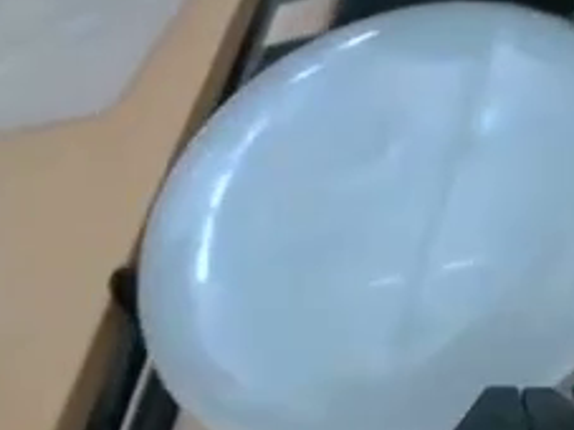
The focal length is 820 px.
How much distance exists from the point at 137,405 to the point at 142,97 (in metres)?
0.368

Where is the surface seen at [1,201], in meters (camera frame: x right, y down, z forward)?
(-0.260, -0.010, 0.838)

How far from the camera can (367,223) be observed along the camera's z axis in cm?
16.0

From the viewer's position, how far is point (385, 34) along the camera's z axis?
17.5cm

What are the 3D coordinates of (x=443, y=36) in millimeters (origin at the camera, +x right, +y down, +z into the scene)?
(32, -36, 168)

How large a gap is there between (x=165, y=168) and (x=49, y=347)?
0.185 m

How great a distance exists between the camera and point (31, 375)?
2.104ft

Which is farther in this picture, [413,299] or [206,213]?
[206,213]

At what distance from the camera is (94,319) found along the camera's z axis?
2.135 ft

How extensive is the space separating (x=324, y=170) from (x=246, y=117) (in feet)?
0.076

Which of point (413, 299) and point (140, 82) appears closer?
point (413, 299)

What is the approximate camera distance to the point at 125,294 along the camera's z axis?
2.097ft

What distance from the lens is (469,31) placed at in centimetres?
16.5

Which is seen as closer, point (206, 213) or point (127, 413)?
point (206, 213)

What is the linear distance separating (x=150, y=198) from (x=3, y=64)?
238mm

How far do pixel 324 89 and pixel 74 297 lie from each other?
21.28 inches

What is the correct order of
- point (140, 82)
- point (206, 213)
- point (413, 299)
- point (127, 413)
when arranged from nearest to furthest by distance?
point (413, 299) → point (206, 213) → point (127, 413) → point (140, 82)

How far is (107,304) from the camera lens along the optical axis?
25.85 inches

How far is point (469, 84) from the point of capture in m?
0.161

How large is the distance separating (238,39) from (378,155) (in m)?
0.738

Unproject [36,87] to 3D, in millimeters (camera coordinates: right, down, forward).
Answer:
(-236, -122, 873)

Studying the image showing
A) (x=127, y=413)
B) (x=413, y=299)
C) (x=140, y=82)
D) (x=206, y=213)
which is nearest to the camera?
(x=413, y=299)

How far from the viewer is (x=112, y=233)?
716 millimetres
